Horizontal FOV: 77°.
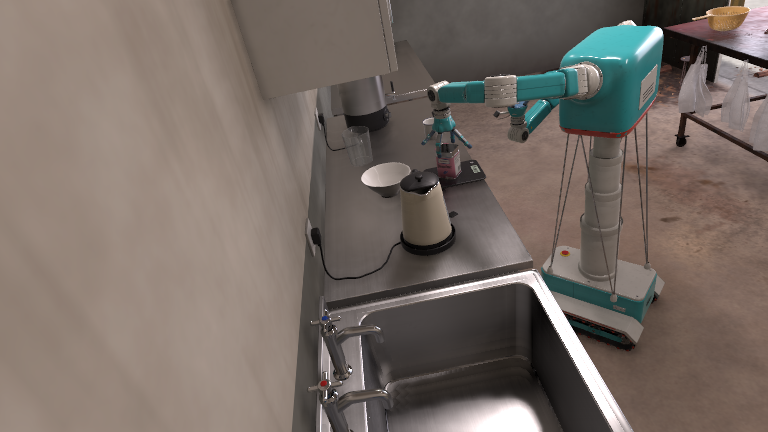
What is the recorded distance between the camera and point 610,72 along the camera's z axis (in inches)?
61.72

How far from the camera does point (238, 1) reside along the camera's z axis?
102.8 centimetres

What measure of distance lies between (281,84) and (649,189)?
282.5 cm

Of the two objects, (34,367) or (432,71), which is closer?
(34,367)

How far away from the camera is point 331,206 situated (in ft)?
6.09

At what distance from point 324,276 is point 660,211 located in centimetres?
236.7

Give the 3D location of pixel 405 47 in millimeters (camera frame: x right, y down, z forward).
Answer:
(188, -1476, 4198)

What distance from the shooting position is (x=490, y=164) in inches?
150.10

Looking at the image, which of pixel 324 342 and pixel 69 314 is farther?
pixel 324 342

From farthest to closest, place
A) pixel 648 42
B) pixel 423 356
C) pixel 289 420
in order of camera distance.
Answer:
pixel 648 42, pixel 423 356, pixel 289 420

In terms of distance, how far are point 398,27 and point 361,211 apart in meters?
3.81

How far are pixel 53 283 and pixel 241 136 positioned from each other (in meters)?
0.59

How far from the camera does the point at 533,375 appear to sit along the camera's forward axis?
1401 mm

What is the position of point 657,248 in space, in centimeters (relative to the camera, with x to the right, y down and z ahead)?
(151.6, 18.0, 265.7)

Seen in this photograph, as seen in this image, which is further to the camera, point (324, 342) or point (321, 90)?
point (321, 90)

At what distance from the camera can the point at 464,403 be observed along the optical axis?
136.5 cm

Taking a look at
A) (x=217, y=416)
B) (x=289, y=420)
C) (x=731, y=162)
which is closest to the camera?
(x=217, y=416)

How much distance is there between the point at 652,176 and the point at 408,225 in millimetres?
2517

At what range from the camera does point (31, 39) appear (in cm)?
37.0

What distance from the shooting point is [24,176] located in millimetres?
333

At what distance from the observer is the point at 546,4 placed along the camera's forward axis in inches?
199.22

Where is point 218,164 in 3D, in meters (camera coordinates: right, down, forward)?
(-0.255, -0.079, 0.739)

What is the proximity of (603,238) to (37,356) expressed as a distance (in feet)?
6.93
